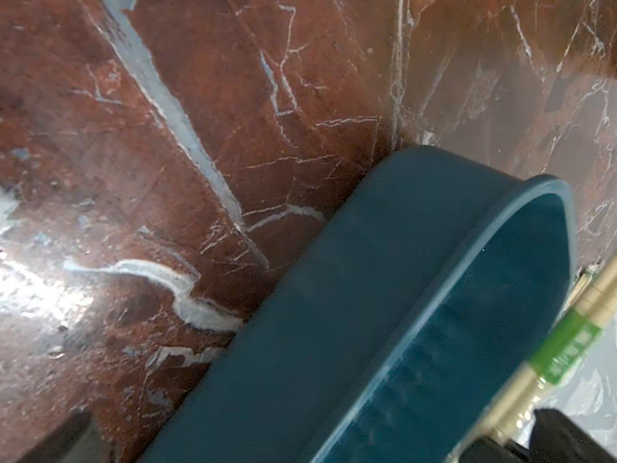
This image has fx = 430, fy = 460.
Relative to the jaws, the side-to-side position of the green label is 3.7 inches right.
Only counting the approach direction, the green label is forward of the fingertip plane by 2.2 inches.
